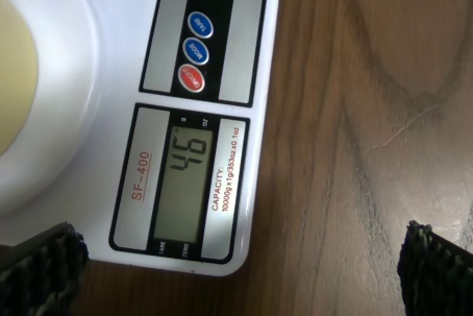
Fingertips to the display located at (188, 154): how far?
7.3 centimeters
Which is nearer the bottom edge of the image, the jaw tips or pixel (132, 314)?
Pixel (132, 314)
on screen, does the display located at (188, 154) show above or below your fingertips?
Above
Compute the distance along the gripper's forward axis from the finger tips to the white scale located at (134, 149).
6.8 centimeters
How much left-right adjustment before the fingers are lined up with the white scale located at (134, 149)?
Left 5.1 centimeters
